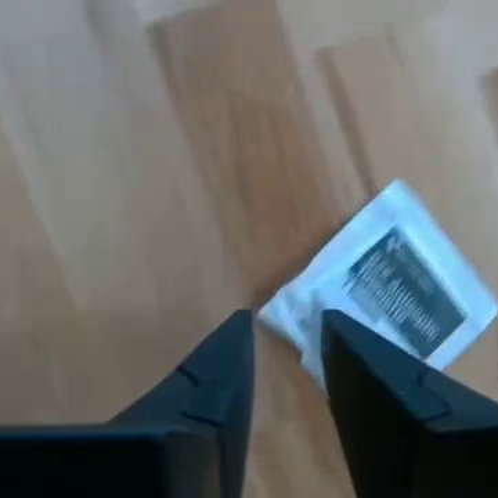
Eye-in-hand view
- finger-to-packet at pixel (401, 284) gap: 0.046 m
